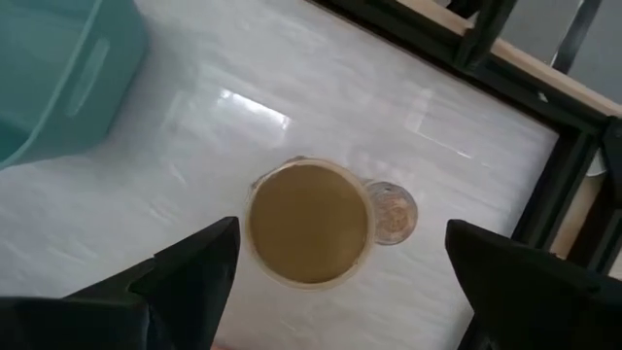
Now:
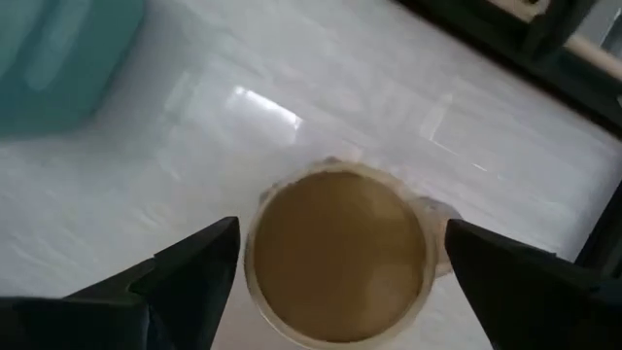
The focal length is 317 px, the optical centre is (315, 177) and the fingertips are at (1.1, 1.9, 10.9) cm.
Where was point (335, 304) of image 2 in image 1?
[310, 257]
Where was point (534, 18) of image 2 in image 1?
[465, 31]
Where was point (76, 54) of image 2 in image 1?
[98, 84]
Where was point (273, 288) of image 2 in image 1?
[265, 248]
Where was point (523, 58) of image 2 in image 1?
[459, 64]
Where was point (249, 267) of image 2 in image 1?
[247, 237]
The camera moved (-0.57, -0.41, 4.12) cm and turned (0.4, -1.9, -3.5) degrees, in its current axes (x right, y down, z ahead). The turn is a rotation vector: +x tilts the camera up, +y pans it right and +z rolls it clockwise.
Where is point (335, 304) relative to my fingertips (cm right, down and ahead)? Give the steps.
In image 1: (310, 257)
Lens distortion: small
Corrected for the turn = (310, 257) rotated by (-0.4, 1.9, 3.5) degrees = (316, 259)
Shift in y = 259 - 304 = -45 px
Pixels from centre = 259 - 177 = 82 px
Depth = (focal length · move down - pixels from centre · move ahead) / shift = (317 · (-0.41) - 82 · 4.12) / (-45) = (-129.97 - 337.84) / (-45) = -467.81 / (-45) = 10.4 cm
Right of the camera = (x - centre x) · depth / focal length = (335 - 315) · 10.4 / 317 = 0.7 cm
Down from the camera = (y - centre y) · depth / focal length = (304 - 177) · 10.4 / 317 = 4.2 cm
From the fingertips = (right, down, depth) - fingertips = (0.7, 4.2, 10.4) - (1.1, 1.9, 10.9) = (-0.4, 2.3, -0.5) cm
If I closed now, would that point be between the fingertips? no
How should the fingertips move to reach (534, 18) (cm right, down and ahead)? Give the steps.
In image 1: (465, 31)
Lens distortion: small
Corrected for the turn = (465, 31) rotated by (-0.4, 1.9, 3.5) degrees = (486, 41)
Shift in x = 486 - 534 = -48 px
Pixels from centre = 486 - 315 = 171 px
Depth = (focal length · move right - pixels from centre · move ahead) / shift = (317 · (-0.57) - 171 · 4.12) / (-48) = (-180.69 - 704.52) / (-48) = -885.21 / (-48) = 18.4 cm
Right of the camera ≈ 12.8 cm
Down from the camera ≈ -9.3 cm
From the fingertips = (right, down, depth) - fingertips = (12.8, -9.3, 18.4) - (1.1, 1.9, 10.9) = (11.7, -11.2, 7.5) cm
If I closed now, would that point be between the fingertips? no
